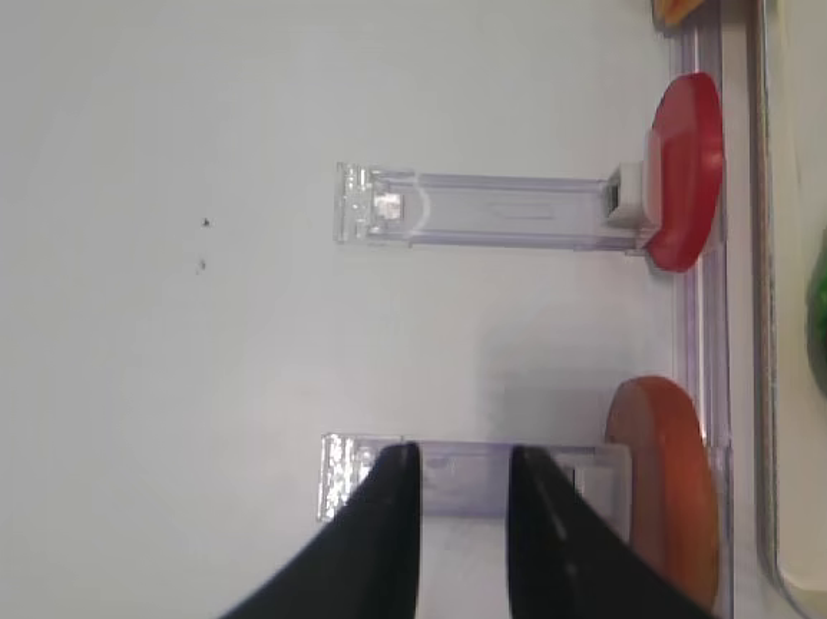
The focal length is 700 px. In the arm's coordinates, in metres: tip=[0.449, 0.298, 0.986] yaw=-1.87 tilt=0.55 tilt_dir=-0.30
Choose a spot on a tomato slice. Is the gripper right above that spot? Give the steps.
Tomato slice: pixel (687, 171)
Spot straight below the gripper: (458, 450)
Error right in the picture ≈ 0.091 m
Error up in the picture ≈ 0.110 m
Picture right, in the arm's axes = (cos(yaw), sin(yaw)) = (cos(-1.87), sin(-1.87)) = (-0.295, -0.956)
Picture up, in the arm's axes = (-sin(yaw), cos(yaw)) = (0.956, -0.295)
Move = error right × picture right + error up × picture up = 0.091 × (-0.295, -0.956) + 0.110 × (0.956, -0.295) = (0.078, -0.119) m
Target = tip + move = (0.449, 0.298) + (0.078, -0.119) = (0.527, 0.179) m
Distance to move = √(0.078² + (-0.119)²) = 0.142 m
Lined up (within 0.02 m)? 0.142 ≥ 0.02, so no
